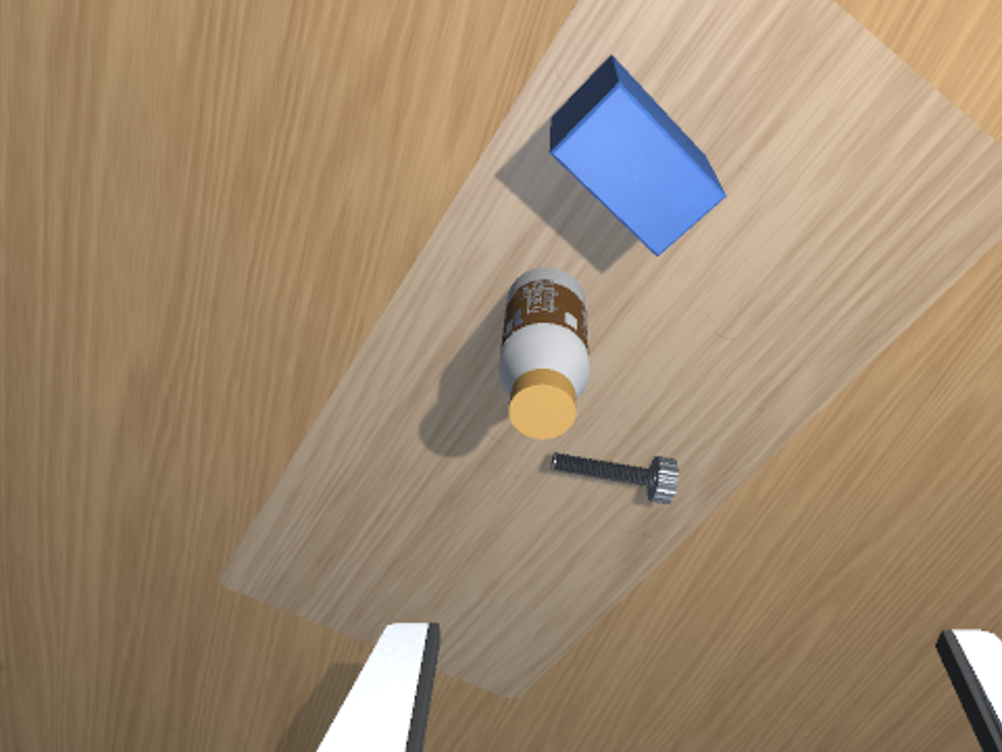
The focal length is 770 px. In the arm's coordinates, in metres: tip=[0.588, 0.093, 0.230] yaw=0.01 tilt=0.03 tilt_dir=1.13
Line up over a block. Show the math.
Block: pixel (634, 157)
Spot straight below the gripper: (613, 181)
Gap right in the image ≈ 0.009 m
Gap up in the image ≈ 0.010 m
Image right, in the arm's axes = (cos(yaw), sin(yaw)) = (cos(0.01), sin(0.01)) = (1.000, 0.010)
Image up, in the arm's axes = (-sin(yaw), cos(yaw)) = (-0.010, 1.000)
Move = gap right × image right + gap up × image up = 0.009 × (1.000, 0.010) + 0.010 × (-0.010, 1.000) = (0.009, 0.010) m
Goal = tip + move = (0.588, 0.093) + (0.009, 0.010) = (0.597, 0.103) m
Length of the move = √(0.009² + 0.010²) = 0.013 m
Lined up before the move (within 0.02 m)? 0.013 < 0.02, so yes
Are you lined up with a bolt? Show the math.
Bolt: pixel (653, 475)
Spot straight below the gripper: (613, 181)
Gap right in the image ≈ 0.038 m
Gap up in the image ≈ -0.202 m
Image right, in the arm's axes = (cos(yaw), sin(yaw)) = (cos(0.01), sin(0.01)) = (1.000, 0.010)
Image up, in the arm's axes = (-sin(yaw), cos(yaw)) = (-0.010, 1.000)
Move = gap right × image right + gap up × image up = 0.038 × (1.000, 0.010) + (-0.202) × (-0.010, 1.000) = (0.040, -0.202) m
Goal = tip + move = (0.588, 0.093) + (0.040, -0.202) = (0.628, -0.109) m
Length of the move = √(0.040² + (-0.202)²) = 0.206 m
Lined up (within 0.02 m)? 0.206 ≥ 0.02, so no
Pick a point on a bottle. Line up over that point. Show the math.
Bottle: pixel (544, 351)
Spot straight below the gripper: (613, 181)
Gap right in the image ≈ -0.029 m
Gap up in the image ≈ -0.073 m
Image right, in the arm's axes = (cos(yaw), sin(yaw)) = (cos(0.01), sin(0.01)) = (1.000, 0.010)
Image up, in the arm's axes = (-sin(yaw), cos(yaw)) = (-0.010, 1.000)
Move = gap right × image right + gap up × image up = -0.029 × (1.000, 0.010) + (-0.073) × (-0.010, 1.000) = (-0.028, -0.073) m
Goal = tip + move = (0.588, 0.093) + (-0.028, -0.073) = (0.560, 0.020) m
Length of the move = √((-0.028)² + (-0.073)²) = 0.078 m
Lined up before the move (within 0.02 m)? 0.078 ≥ 0.02, so no
